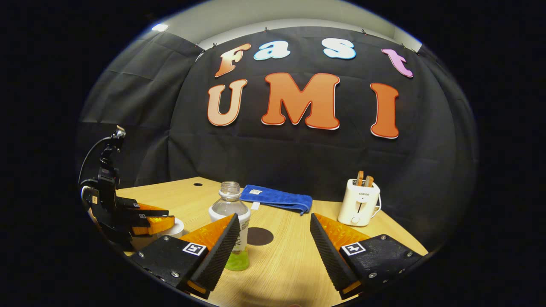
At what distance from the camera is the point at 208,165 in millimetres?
714

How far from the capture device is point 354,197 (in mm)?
332

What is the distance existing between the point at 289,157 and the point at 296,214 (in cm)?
26.0

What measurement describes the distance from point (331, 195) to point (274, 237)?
13.44 inches

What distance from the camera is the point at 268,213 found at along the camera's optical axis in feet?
1.447

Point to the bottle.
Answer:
(230,207)

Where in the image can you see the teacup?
(174, 230)

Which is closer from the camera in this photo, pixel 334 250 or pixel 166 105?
pixel 334 250

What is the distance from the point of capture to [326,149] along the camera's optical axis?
0.507 m

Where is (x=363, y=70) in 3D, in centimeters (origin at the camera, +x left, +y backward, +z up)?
(-41.5, -40.4, 46.0)

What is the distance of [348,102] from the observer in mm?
453

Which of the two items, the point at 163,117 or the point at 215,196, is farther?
the point at 163,117

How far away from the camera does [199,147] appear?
28.53 inches

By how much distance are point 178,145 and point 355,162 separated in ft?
3.360

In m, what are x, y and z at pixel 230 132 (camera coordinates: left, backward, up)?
(0.218, -0.649, 0.141)

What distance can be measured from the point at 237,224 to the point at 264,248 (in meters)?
0.206

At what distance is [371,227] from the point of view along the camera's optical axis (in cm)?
31.3

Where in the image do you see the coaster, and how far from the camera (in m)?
(259, 236), 0.304 m

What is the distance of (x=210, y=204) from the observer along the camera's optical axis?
1.467 feet

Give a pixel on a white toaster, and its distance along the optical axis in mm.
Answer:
(358,204), 322 mm

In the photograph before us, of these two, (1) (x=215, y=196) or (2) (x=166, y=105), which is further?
(2) (x=166, y=105)
